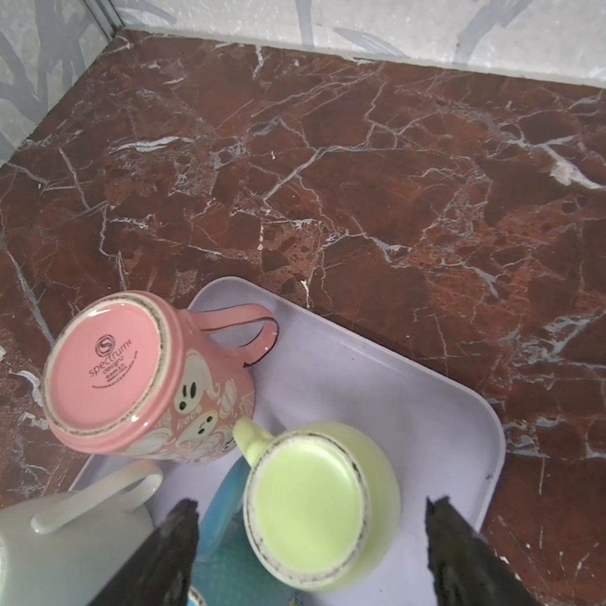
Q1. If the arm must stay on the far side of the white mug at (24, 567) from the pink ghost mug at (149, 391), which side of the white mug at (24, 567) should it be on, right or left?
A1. left

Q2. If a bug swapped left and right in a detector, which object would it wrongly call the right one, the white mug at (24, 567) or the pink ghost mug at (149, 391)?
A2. the white mug

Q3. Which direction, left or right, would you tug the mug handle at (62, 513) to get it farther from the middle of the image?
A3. left

